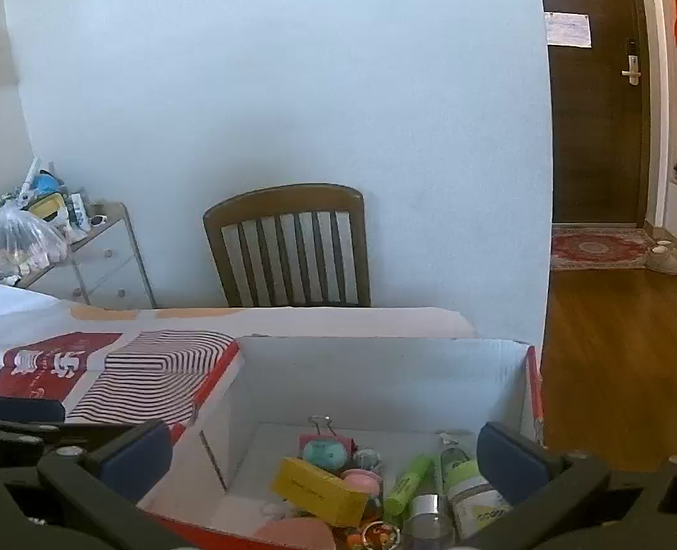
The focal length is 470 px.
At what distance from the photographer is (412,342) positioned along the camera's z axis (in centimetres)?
40.2

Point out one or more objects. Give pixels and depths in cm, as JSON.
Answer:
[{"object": "yellow box", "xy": [318, 492], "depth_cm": 32.8}]

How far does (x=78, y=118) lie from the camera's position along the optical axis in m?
1.295

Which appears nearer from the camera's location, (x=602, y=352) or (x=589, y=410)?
(x=589, y=410)

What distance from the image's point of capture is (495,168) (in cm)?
119.5

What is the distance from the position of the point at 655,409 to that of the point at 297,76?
1559 millimetres

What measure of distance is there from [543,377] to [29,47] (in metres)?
2.153

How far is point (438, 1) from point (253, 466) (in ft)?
3.679

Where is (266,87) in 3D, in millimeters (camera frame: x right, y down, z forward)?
(-190, -511, 1194)

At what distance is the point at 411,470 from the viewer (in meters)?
0.370

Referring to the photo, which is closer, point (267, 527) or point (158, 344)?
point (267, 527)

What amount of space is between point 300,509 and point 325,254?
3.400 ft

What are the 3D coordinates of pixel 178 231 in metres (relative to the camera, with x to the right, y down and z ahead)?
(-0.500, -0.143, 1.419)

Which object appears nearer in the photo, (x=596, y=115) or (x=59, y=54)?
(x=59, y=54)

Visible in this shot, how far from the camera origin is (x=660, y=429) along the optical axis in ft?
4.048

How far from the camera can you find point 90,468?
0.078 m

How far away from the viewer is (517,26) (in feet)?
3.347

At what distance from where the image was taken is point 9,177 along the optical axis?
4.079ft
